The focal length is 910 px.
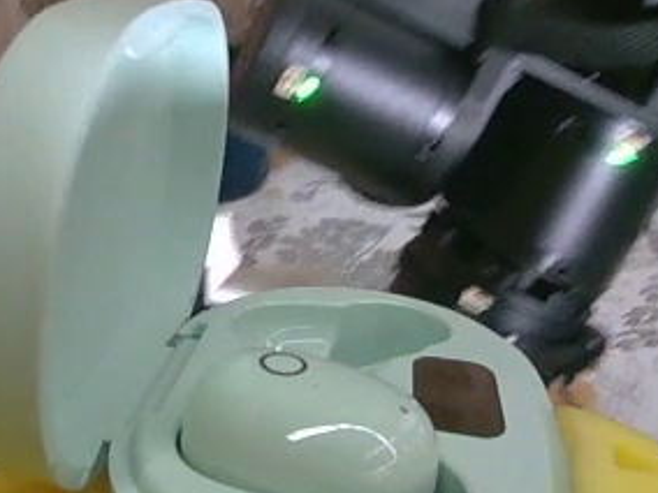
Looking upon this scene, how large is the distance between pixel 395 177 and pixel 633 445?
0.158 meters

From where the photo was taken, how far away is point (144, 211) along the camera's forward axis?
9.1cm

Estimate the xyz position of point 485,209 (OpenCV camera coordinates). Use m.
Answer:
(0.043, -0.011, 0.251)

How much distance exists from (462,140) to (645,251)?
0.371 meters

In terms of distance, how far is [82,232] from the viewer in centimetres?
6.8

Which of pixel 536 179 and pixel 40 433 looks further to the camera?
pixel 536 179

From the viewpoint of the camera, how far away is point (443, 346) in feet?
0.314

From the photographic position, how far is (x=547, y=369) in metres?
0.256

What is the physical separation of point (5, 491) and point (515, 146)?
0.630ft

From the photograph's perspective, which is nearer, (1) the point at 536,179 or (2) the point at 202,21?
(2) the point at 202,21

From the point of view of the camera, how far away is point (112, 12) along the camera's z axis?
0.069 metres

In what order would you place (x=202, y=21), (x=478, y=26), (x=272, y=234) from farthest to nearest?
(x=272, y=234)
(x=478, y=26)
(x=202, y=21)

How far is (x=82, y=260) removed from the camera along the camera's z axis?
0.070m

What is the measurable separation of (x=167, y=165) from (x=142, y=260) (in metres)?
0.012

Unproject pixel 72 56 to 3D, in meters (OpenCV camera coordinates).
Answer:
(-0.018, -0.013, 0.062)

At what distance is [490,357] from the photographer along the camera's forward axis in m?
0.094

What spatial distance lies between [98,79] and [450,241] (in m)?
0.207

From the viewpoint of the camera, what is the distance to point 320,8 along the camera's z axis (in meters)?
0.219

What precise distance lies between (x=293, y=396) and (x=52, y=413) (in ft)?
0.061

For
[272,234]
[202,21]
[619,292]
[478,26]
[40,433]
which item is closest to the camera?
[40,433]

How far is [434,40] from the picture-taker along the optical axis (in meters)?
0.225

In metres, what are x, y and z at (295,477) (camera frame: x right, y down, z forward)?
(-0.003, 0.017, 0.069)
